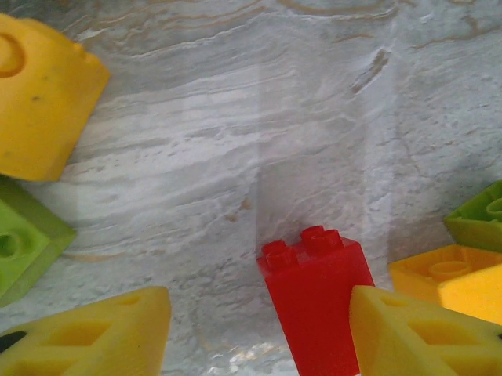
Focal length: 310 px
The lateral offset of the orange-yellow lego seen at x=39, y=94 from the gripper fingertips is 68 millimetres left.
From the viewpoint of this photo, the red lego seen at x=318, y=301 is 98 millimetres away.
To bring the jaws onto the orange-yellow lego seen at x=39, y=94 vertically in the wrist view, the gripper should travel 58 millimetres up.
